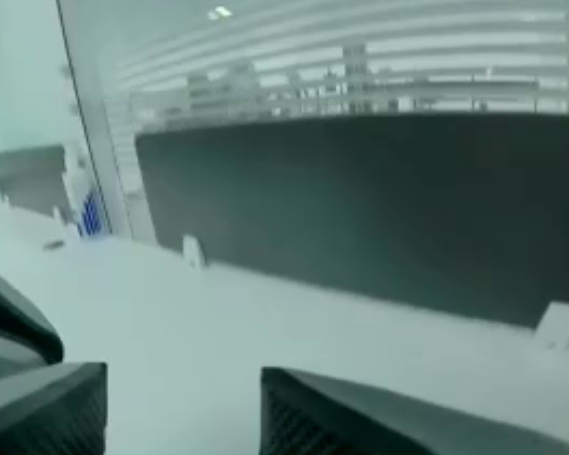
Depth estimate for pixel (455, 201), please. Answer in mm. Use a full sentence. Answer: In this image, the depth of pixel (455, 201) is roughly 357 mm.
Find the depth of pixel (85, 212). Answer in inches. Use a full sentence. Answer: From the viewpoint of this photo, pixel (85, 212) is 26.5 in away.
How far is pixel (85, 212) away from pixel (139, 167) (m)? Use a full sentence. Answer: Taking depth into account, pixel (85, 212) and pixel (139, 167) are 0.213 m apart.
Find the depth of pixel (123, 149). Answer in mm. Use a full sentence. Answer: The depth of pixel (123, 149) is 602 mm.
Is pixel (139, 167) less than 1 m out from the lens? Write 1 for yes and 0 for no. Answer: 1
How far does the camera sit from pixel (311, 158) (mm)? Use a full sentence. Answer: The distance between the lens and pixel (311, 158) is 412 mm.
